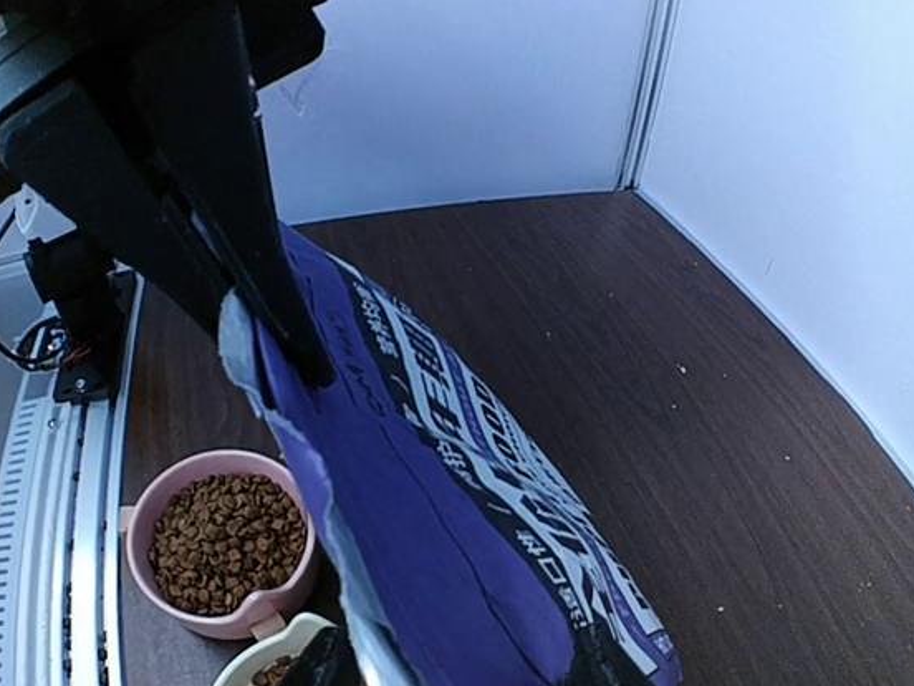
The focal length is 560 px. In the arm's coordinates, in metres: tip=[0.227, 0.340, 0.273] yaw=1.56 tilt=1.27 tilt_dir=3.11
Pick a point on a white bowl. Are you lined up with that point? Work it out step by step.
White bowl: at (252, 657)
Where the gripper would land if lowered straight down: (462, 651)
Offset right in the picture ≈ -0.101 m
Offset up in the picture ≈ 0.056 m
Picture right, in the arm's axes = (cos(yaw), sin(yaw)) = (cos(1.56), sin(1.56)) = (0.011, 1.000)
Picture up, in the arm's axes = (-sin(yaw), cos(yaw)) = (-1.000, 0.011)
Move = offset right * picture right + offset up * picture up = -0.101 * (0.011, 1.000) + 0.056 * (-1.000, 0.011) = (-0.057, -0.100) m
Target = tip + move = (0.227, 0.340) + (-0.057, -0.100) = (0.170, 0.240) m
Distance to move = sqrt((-0.057)^2 + (-0.100)^2) = 0.115 m
Lined up (within 0.02 m)? 0.115 >= 0.02, so no
